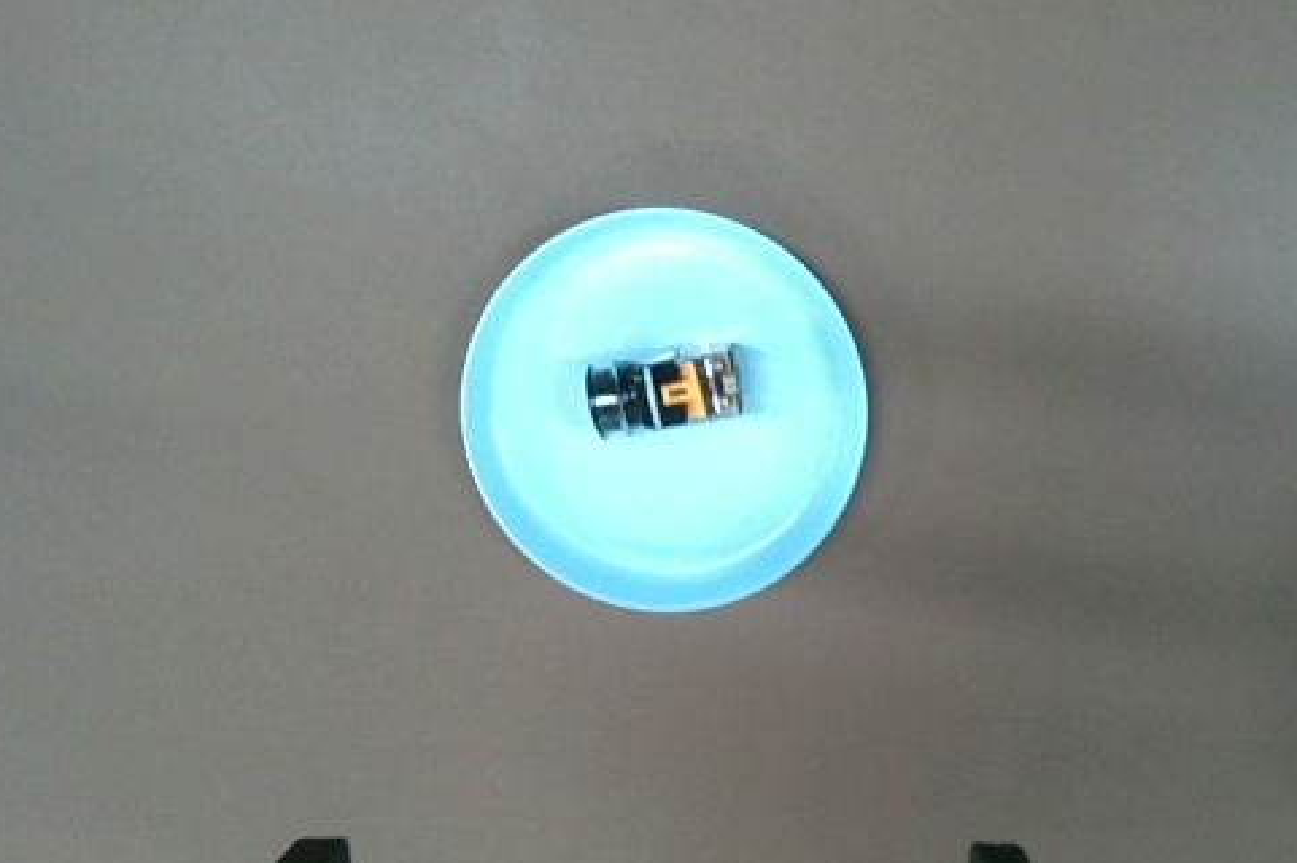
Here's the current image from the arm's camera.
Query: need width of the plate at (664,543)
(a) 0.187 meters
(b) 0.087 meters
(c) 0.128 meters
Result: (a)
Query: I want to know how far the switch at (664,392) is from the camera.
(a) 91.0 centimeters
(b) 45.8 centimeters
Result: (b)
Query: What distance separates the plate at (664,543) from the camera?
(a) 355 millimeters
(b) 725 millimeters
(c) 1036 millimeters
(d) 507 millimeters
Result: (d)
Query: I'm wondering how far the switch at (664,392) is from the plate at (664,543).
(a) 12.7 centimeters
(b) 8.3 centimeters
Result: (b)
